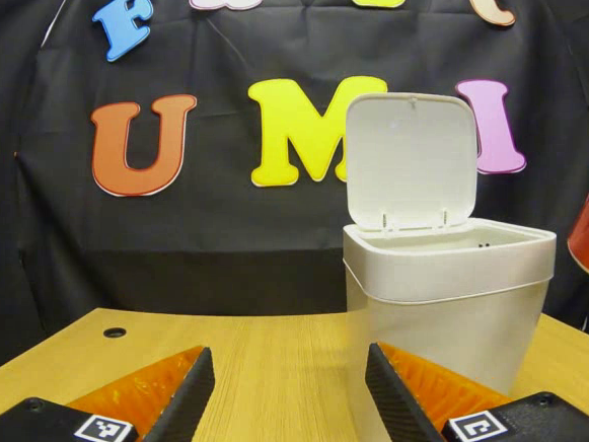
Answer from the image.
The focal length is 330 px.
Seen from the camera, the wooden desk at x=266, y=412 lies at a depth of 368mm.
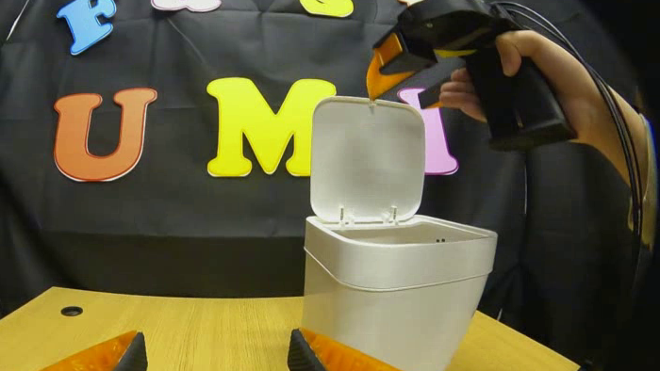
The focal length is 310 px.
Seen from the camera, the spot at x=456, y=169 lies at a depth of 870mm.
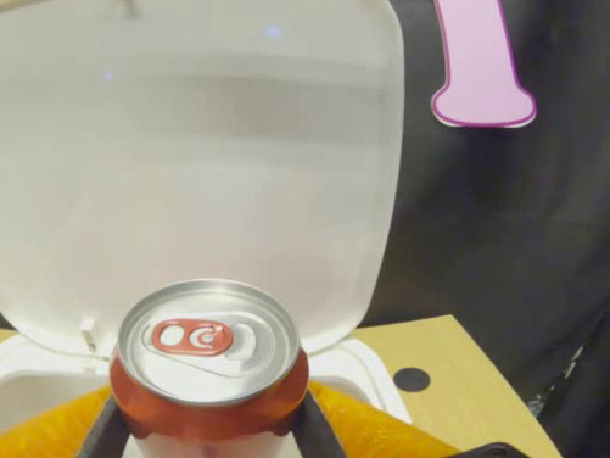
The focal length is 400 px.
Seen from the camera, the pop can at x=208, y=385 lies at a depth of 100mm.
